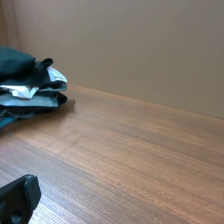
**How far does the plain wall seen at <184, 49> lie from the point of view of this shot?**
56.0 centimetres

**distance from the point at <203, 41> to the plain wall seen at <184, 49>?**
5.5 centimetres

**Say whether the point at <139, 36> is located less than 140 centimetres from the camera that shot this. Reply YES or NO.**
YES

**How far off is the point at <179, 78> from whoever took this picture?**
59.9 centimetres

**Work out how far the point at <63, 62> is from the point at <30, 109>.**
35.8 centimetres

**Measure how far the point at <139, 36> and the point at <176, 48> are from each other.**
12.6 centimetres

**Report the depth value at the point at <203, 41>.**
52.4 centimetres

